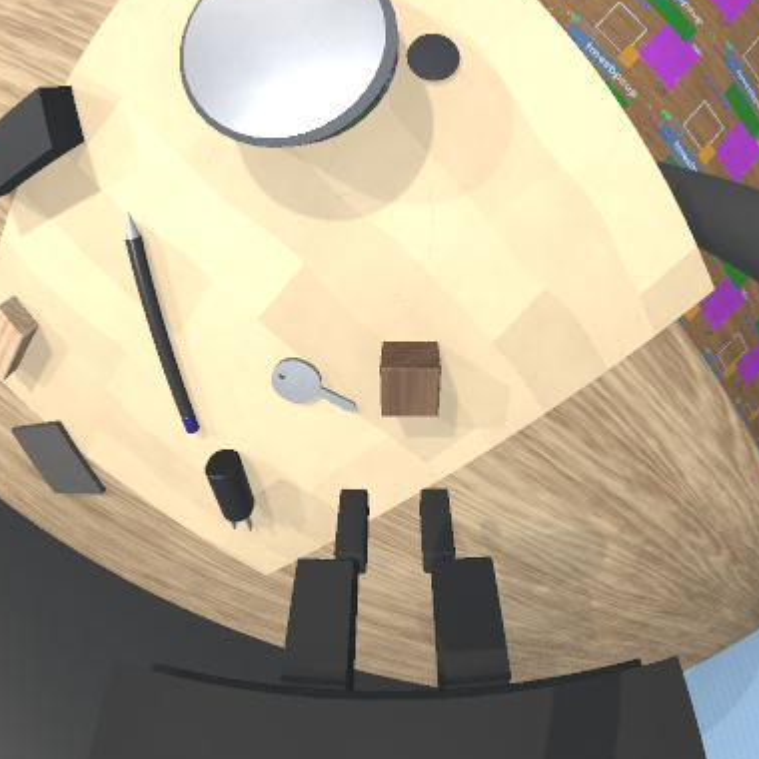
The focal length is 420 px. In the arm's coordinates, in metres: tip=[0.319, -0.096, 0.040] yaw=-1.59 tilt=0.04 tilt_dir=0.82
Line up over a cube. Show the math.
Cube: pixel (410, 378)
Going straight down, the gripper lands at: (398, 390)
Error right in the picture ≈ 0.006 m
Error up in the picture ≈ 0.006 m
Picture right, in the arm's axes = (cos(yaw), sin(yaw)) = (cos(-1.59), sin(-1.59)) = (-0.019, -1.000)
Picture up, in the arm's axes = (-sin(yaw), cos(yaw)) = (1.000, -0.019)
Move = error right × picture right + error up × picture up = 0.006 × (-0.019, -1.000) + 0.006 × (1.000, -0.019) = (0.006, -0.006) m
New position = tip + move = (0.319, -0.096) + (0.006, -0.006) = (0.325, -0.102) m
Distance to move = √(0.006² + (-0.006)²) = 0.008 m
Lined up before the move (within 0.02 m)? 0.008 < 0.02, so yes
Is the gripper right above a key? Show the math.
Key: pixel (304, 384)
Going straight down, the gripper lands at: (398, 390)
Error right in the picture ≈ -0.053 m
Error up in the picture ≈ -0.014 m
Picture right, in the arm's axes = (cos(yaw), sin(yaw)) = (cos(-1.59), sin(-1.59)) = (-0.019, -1.000)
Picture up, in the arm's axes = (-sin(yaw), cos(yaw)) = (1.000, -0.019)
Move = error right × picture right + error up × picture up = -0.053 × (-0.019, -1.000) + (-0.014) × (1.000, -0.019) = (-0.013, 0.053) m
New position = tip + move = (0.319, -0.096) + (-0.013, 0.053) = (0.306, -0.043) m
Distance to move = √((-0.013)² + 0.053²) = 0.055 m
Lined up (within 0.02 m)? 0.055 ≥ 0.02, so no
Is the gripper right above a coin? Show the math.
Coin: pixel (432, 56)
Going straight down, the gripper lands at: (398, 390)
Error right in the picture ≈ 0.014 m
Error up in the picture ≈ 0.150 m
Picture right, in the arm's axes = (cos(yaw), sin(yaw)) = (cos(-1.59), sin(-1.59)) = (-0.019, -1.000)
Picture up, in the arm's axes = (-sin(yaw), cos(yaw)) = (1.000, -0.019)
Move = error right × picture right + error up × picture up = 0.014 × (-0.019, -1.000) + 0.150 × (1.000, -0.019) = (0.150, -0.017) m
New position = tip + move = (0.319, -0.096) + (0.150, -0.017) = (0.469, -0.113) m
Distance to move = √(0.150² + (-0.017)²) = 0.151 m
Lined up (within 0.02 m)? 0.151 ≥ 0.02, so no
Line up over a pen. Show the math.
Pen: pixel (158, 324)
Going straight down, the gripper lands at: (398, 390)
Error right in the picture ≈ -0.133 m
Error up in the picture ≈ 0.027 m
Picture right, in the arm's axes = (cos(yaw), sin(yaw)) = (cos(-1.59), sin(-1.59)) = (-0.019, -1.000)
Picture up, in the arm's axes = (-sin(yaw), cos(yaw)) = (1.000, -0.019)
Move = error right × picture right + error up × picture up = -0.133 × (-0.019, -1.000) + 0.027 × (1.000, -0.019) = (0.030, 0.132) m
New position = tip + move = (0.319, -0.096) + (0.030, 0.132) = (0.349, 0.036) m
Distance to move = √(0.030² + 0.132²) = 0.135 m
Lined up before the move (within 0.02 m)? 0.135 ≥ 0.02, so no
